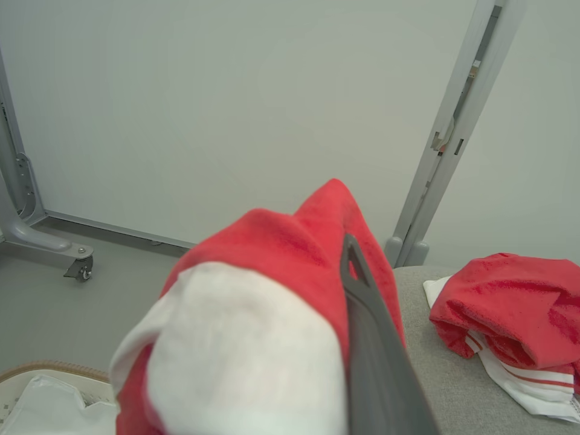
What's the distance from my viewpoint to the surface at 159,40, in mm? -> 609 mm
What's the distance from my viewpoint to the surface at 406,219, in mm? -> 690 mm
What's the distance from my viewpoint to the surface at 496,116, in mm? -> 548 mm
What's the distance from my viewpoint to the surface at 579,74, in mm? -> 479 mm
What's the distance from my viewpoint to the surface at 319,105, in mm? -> 610 mm
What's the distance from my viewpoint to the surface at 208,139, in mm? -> 691 mm
